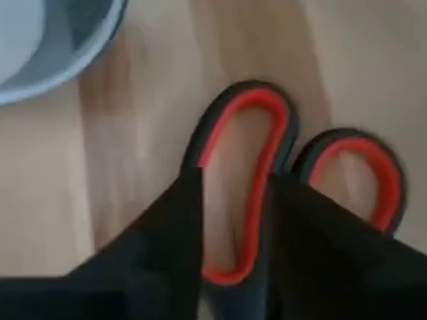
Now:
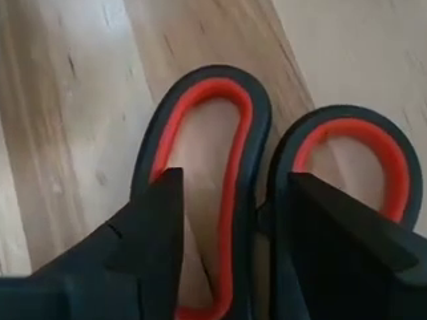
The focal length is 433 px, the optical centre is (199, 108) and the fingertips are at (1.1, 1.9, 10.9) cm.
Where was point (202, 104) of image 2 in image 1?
[245, 109]
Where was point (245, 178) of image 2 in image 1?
[273, 173]
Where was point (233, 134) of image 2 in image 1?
[266, 138]
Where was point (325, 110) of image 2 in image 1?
[341, 130]
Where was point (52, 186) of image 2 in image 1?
[114, 150]
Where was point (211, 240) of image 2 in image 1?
[239, 217]
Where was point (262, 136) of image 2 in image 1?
[290, 142]
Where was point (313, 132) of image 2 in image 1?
[330, 146]
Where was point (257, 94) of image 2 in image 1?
[289, 111]
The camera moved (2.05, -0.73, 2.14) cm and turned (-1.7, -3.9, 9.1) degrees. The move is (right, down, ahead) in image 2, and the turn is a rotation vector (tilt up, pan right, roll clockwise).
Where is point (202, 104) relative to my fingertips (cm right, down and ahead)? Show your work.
Match in image 1: (245, 109)
Lens distortion: small
Corrected for the turn = (245, 109) rotated by (1.7, 3.9, -9.1) degrees = (274, 86)
Shift in x = 274 - 202 = 72 px
Pixels from centre = 274 - 199 = 75 px
Depth = (focal length * move right - pixels from centre * move ahead) / shift = (433 * 2.05 - 75 * 2.14) / 72 = (887.65 - 160.5) / 72 = 727.15 / 72 = 10.1 cm
Right of the camera = (x - centre x) * depth / focal length = (202 - 199) * 10.1 / 433 = 0.1 cm
Down from the camera = (y - centre y) * depth / focal length = (104 - 108) * 10.1 / 433 = -0.1 cm
From the fingertips = (right, down, depth) - fingertips = (0.1, -0.1, 10.1) - (1.1, 1.9, 10.9) = (-1.0, -2.0, -0.8) cm
Between the fingers? no
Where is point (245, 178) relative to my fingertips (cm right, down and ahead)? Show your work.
Match in image 1: (273, 173)
Lens distortion: small
Corrected for the turn = (273, 173) rotated by (1.7, 3.9, -9.1) degrees = (312, 146)
Shift in x = 312 - 245 = 67 px
Pixels from centre = 312 - 199 = 113 px
Depth = (focal length * move right - pixels from centre * move ahead) / shift = (433 * 2.05 - 113 * 2.14) / 67 = (887.65 - 241.82) / 67 = 645.83 / 67 = 9.6 cm
Right of the camera = (x - centre x) * depth / focal length = (245 - 199) * 9.6 / 433 = 1.0 cm
Down from the camera = (y - centre y) * depth / focal length = (178 - 108) * 9.6 / 433 = 1.6 cm
From the fingertips = (right, down, depth) - fingertips = (1.0, 1.6, 9.6) - (1.1, 1.9, 10.9) = (-0.1, -0.3, -1.3) cm
Between the fingers? yes
